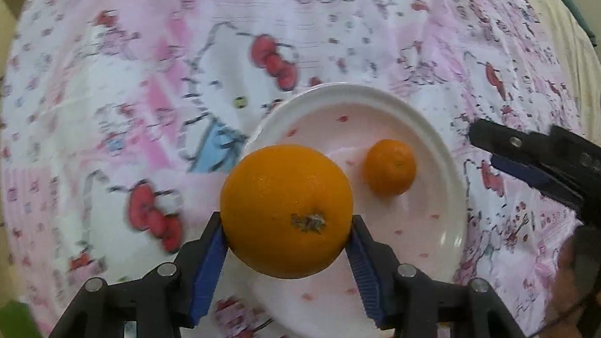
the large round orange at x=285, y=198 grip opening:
5.2 cm.
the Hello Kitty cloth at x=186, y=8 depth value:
19.9 cm.
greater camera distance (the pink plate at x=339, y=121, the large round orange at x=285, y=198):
The pink plate.
